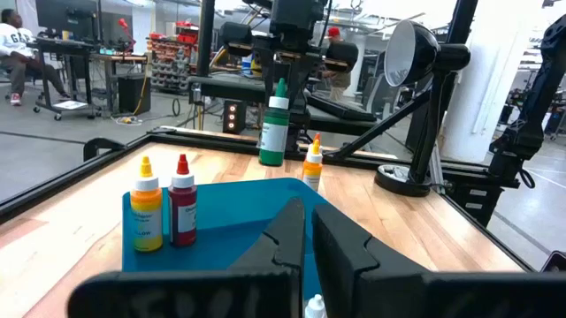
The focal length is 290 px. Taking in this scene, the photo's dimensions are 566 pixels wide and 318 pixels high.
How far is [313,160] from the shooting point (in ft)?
1.671

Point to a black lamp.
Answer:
(416, 53)

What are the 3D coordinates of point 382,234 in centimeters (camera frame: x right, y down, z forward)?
(17.5, 13.1, 51.6)

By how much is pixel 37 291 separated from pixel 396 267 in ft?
1.314

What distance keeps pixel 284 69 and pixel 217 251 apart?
0.853ft

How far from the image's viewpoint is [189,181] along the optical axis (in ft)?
1.238

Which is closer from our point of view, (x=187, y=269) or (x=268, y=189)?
(x=187, y=269)

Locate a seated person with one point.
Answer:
(21, 57)

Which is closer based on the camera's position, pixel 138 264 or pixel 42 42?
pixel 138 264

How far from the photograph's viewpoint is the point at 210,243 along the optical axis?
403 mm

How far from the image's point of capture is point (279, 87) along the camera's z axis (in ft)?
1.217

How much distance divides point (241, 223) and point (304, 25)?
0.304 m

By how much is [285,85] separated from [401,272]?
34.6cm

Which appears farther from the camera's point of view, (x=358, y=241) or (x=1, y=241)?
(x=1, y=241)

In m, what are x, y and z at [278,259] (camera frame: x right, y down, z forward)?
(-0.002, 0.021, 0.062)

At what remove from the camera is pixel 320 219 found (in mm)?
88

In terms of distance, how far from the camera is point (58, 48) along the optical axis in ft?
10.652

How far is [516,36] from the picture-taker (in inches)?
122.90

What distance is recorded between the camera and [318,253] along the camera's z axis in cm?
9.1
